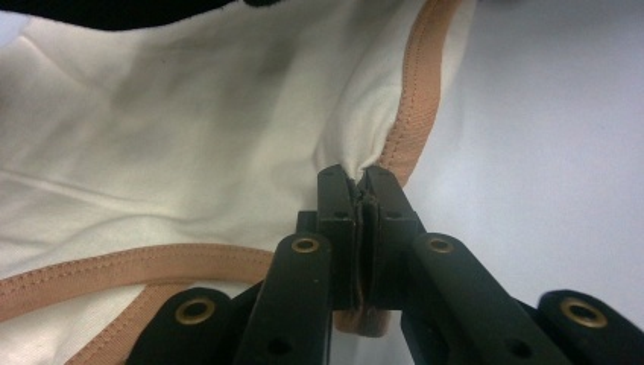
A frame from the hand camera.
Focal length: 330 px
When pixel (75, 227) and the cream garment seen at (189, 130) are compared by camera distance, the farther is the cream garment seen at (189, 130).
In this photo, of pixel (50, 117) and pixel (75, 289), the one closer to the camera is pixel (75, 289).
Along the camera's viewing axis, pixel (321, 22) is 15.6 cm out.
